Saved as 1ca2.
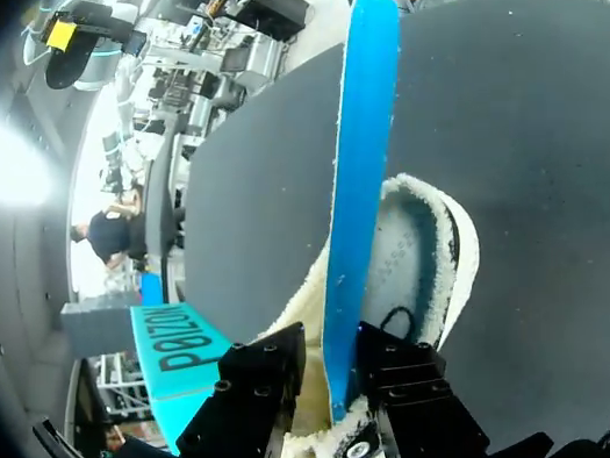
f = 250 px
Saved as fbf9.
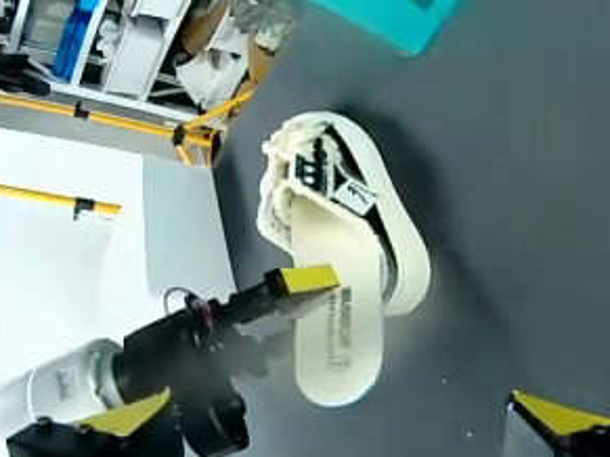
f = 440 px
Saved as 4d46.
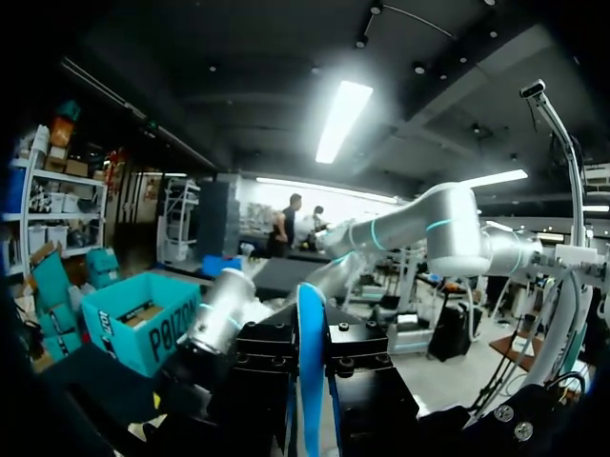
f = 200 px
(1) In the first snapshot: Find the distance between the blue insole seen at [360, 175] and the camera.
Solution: Looks like 0.068 m.
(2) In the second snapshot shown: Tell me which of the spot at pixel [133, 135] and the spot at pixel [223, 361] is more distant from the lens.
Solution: The spot at pixel [133, 135], by depth.
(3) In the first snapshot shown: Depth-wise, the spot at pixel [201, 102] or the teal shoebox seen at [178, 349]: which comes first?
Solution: It's the teal shoebox seen at [178, 349].
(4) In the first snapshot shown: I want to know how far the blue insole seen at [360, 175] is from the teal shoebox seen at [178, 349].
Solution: About 0.364 m apart.
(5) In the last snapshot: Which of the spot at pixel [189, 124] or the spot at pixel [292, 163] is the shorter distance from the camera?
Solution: the spot at pixel [189, 124]
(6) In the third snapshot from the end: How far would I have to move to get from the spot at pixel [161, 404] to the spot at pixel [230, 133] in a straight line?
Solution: approx 0.415 m
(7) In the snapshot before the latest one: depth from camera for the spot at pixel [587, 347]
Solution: Approximately 0.239 m.
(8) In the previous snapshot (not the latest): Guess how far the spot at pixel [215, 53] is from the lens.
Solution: Roughly 2.466 m from the viewpoint.
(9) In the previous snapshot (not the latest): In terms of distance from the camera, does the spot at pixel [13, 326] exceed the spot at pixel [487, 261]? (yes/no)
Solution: Yes
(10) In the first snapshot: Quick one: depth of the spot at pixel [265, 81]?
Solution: Depth: 1.694 m.
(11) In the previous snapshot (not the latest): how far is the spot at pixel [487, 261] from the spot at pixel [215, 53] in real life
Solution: That's roughly 2.497 m.
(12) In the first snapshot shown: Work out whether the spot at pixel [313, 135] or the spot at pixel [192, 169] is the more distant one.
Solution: The spot at pixel [192, 169].
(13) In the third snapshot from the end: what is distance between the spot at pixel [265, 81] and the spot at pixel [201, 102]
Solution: It's about 1.590 m.
